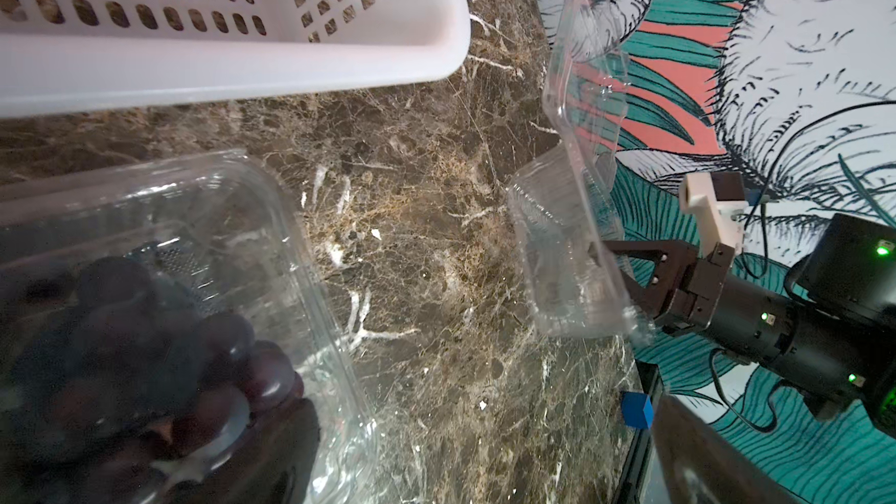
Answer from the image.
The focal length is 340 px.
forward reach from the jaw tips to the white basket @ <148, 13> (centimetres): 11.8
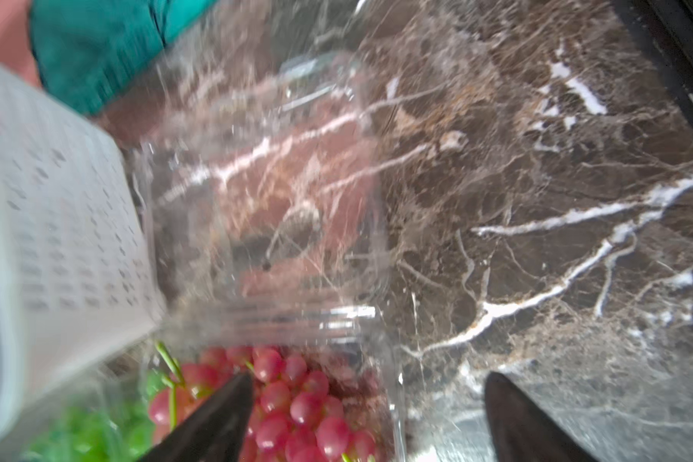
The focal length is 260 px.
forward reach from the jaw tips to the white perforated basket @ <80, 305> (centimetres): 6.9
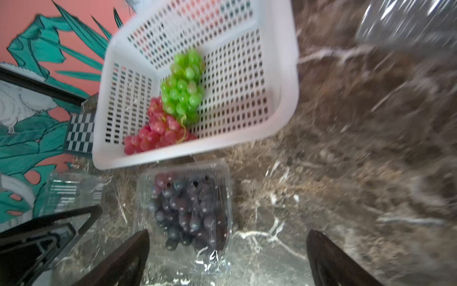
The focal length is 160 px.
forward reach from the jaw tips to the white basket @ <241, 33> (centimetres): 28.8
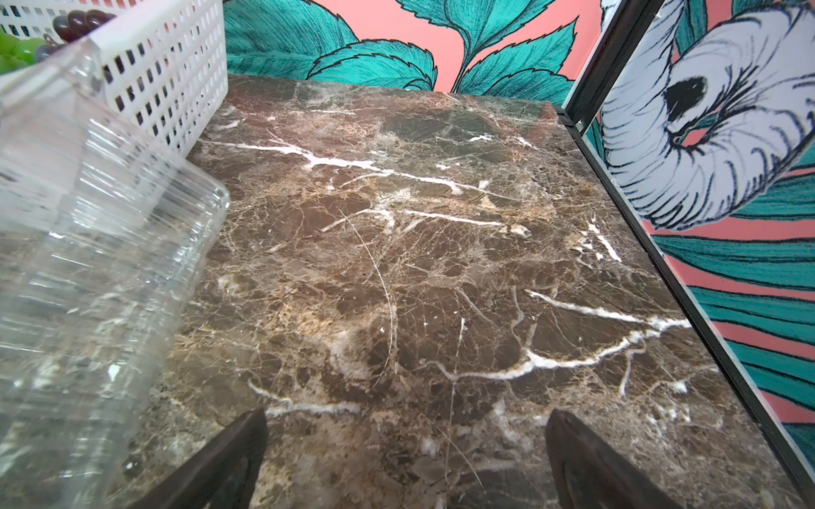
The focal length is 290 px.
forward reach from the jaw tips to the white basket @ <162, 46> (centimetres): 14.5
